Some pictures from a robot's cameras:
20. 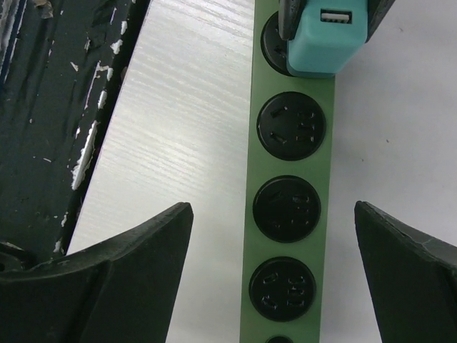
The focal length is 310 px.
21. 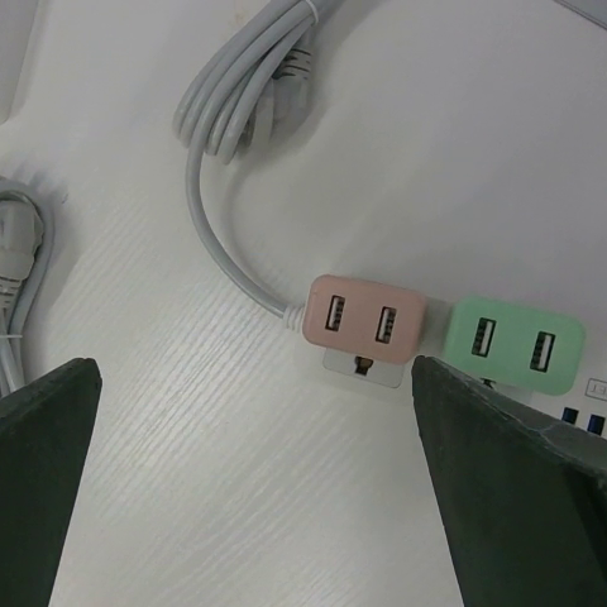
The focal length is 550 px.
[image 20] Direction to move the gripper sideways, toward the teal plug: right.
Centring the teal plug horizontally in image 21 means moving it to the left.
